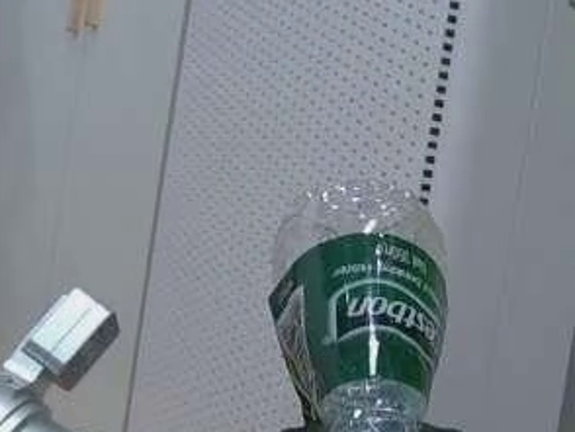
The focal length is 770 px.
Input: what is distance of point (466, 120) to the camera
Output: Its depth is about 73.6 cm.
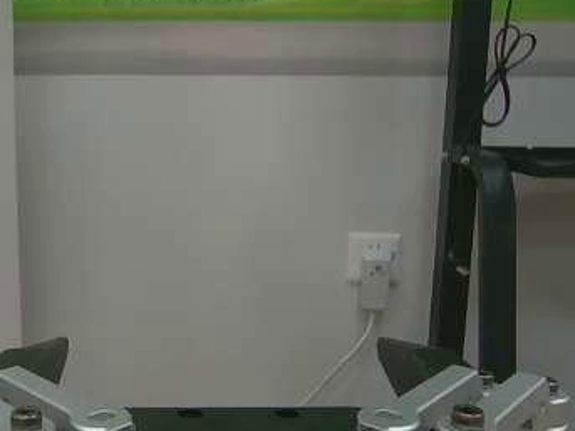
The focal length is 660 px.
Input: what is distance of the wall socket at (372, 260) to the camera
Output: Its depth is about 109.4 cm.
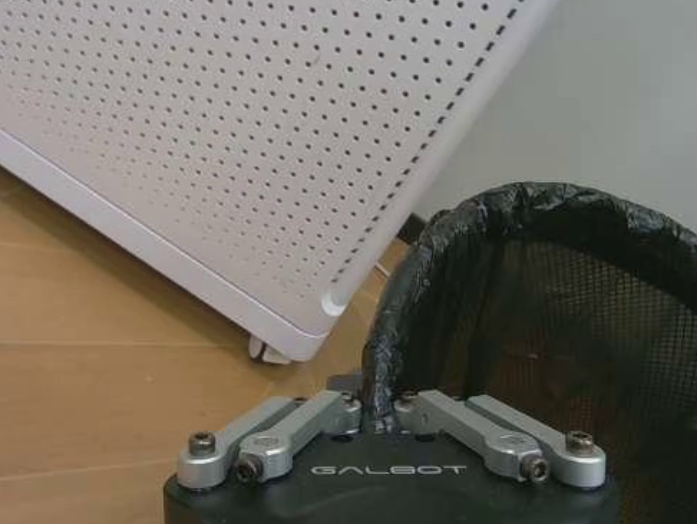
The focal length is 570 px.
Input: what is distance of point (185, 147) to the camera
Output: Its depth is about 56.1 cm.
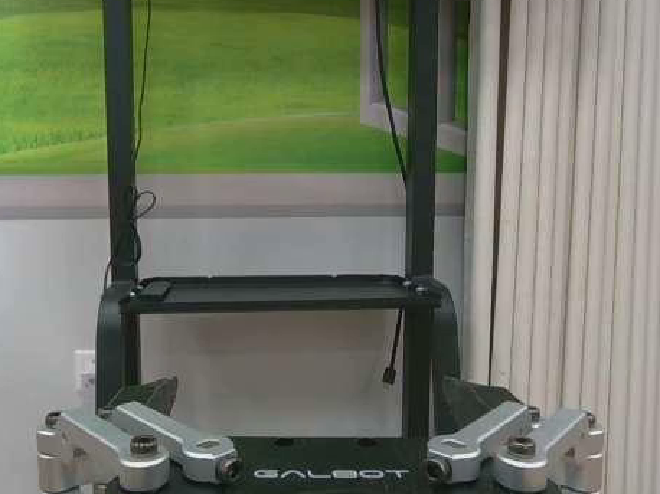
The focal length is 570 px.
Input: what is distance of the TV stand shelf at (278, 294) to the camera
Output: Its depth is about 86.5 cm.
